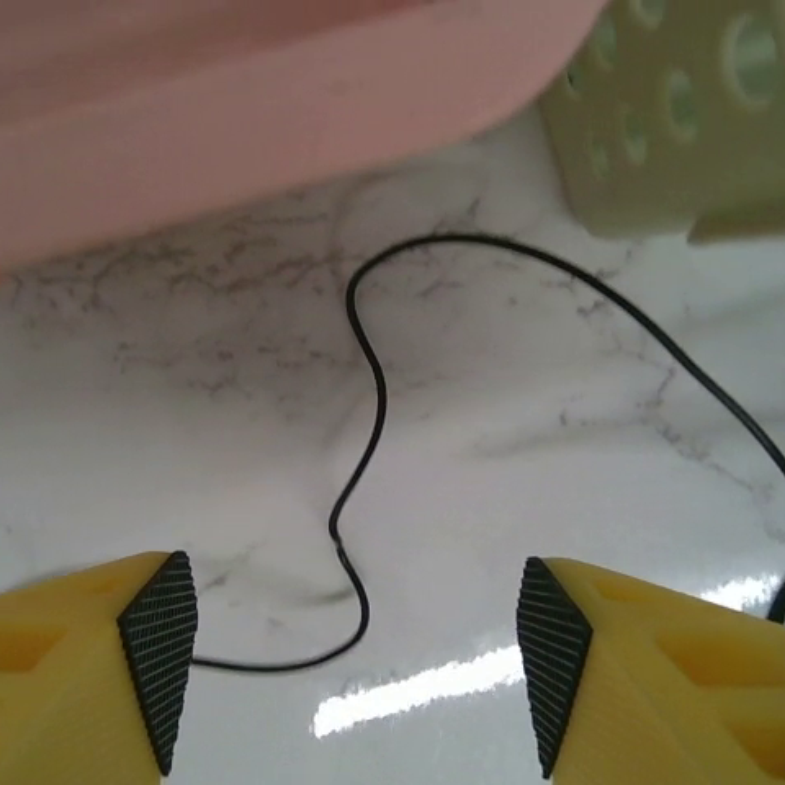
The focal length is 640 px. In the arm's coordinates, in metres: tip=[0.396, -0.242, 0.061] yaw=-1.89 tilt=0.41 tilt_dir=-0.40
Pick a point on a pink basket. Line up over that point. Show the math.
Pink basket: pixel (208, 115)
Going straight down, the gripper lands at: (352, 504)
Offset right in the image: about -0.014 m
Offset up in the image: about 0.056 m
Image right, in the arm's axes = (cos(yaw), sin(yaw)) = (cos(-1.89), sin(-1.89)) = (-0.314, -0.949)
Image up, in the arm's axes = (-sin(yaw), cos(yaw)) = (0.949, -0.314)
Move = offset right * image right + offset up * image up = -0.014 * (-0.314, -0.949) + 0.056 * (0.949, -0.314) = (0.058, -0.004) m
Target = tip + move = (0.396, -0.242) + (0.058, -0.004) = (0.454, -0.246) m
Distance to move = sqrt(0.058^2 + (-0.004)^2) = 0.058 m
Lined up to begin with (within 0.02 m)? 0.058 >= 0.02, so no
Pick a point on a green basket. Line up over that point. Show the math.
Green basket: pixel (699, 115)
Going straight down, the gripper lands at: (352, 504)
Offset right in the image: about 0.037 m
Offset up in the image: about 0.064 m
Image right, in the arm's axes = (cos(yaw), sin(yaw)) = (cos(-1.89), sin(-1.89)) = (-0.314, -0.949)
Image up, in the arm's axes = (-sin(yaw), cos(yaw)) = (0.949, -0.314)
Move = offset right * image right + offset up * image up = 0.037 * (-0.314, -0.949) + 0.064 * (0.949, -0.314) = (0.049, -0.055) m
Target = tip + move = (0.396, -0.242) + (0.049, -0.055) = (0.445, -0.297) m
Distance to move = sqrt(0.049^2 + (-0.055)^2) = 0.074 m
Lined up to begin with (within 0.02 m)? 0.074 >= 0.02, so no
